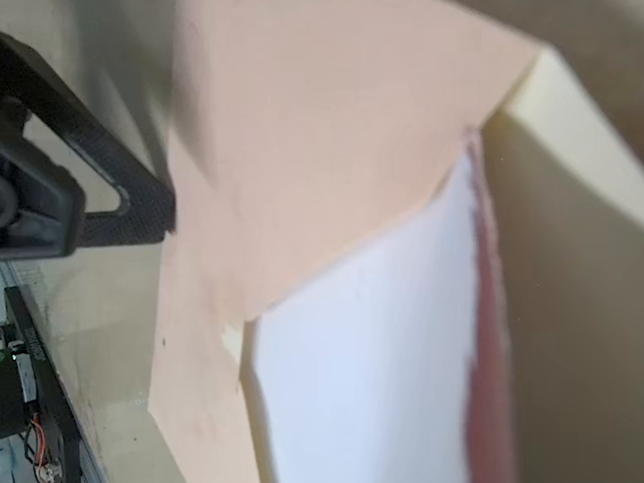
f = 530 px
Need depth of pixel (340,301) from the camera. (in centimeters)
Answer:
9.2 centimeters, roughly.
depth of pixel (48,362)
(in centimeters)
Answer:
40.6 centimeters or so.
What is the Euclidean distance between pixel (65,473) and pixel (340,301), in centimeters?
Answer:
I'd say 34.6 centimeters.
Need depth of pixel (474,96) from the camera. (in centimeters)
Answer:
The depth is 6.2 centimeters.
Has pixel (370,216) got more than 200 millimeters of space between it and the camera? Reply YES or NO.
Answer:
NO
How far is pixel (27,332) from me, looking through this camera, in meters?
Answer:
Depth: 0.440 meters.
